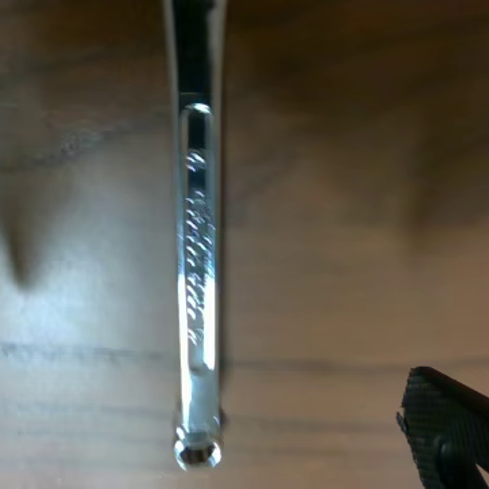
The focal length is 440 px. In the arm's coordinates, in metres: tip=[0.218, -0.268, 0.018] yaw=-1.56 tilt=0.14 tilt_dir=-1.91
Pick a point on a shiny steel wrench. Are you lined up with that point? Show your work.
Shiny steel wrench: at (196, 453)
Where the gripper would land: (176, 337)
Offset right in the picture: about 0.006 m
Offset up in the picture: about -0.048 m
Picture right, in the arm's axes = (cos(yaw), sin(yaw)) = (cos(-1.56), sin(-1.56)) = (0.011, -1.000)
Picture up, in the arm's axes = (-sin(yaw), cos(yaw)) = (1.000, 0.011)
Move = offset right * picture right + offset up * picture up = 0.006 * (0.011, -1.000) + (-0.048) * (1.000, 0.011) = (-0.048, -0.007) m
Target = tip + move = (0.218, -0.268) + (-0.048, -0.007) = (0.170, -0.275) m
Distance to move = sqrt((-0.048)^2 + (-0.007)^2) = 0.049 m
Lined up (within 0.02 m)? 0.049 >= 0.02, so no
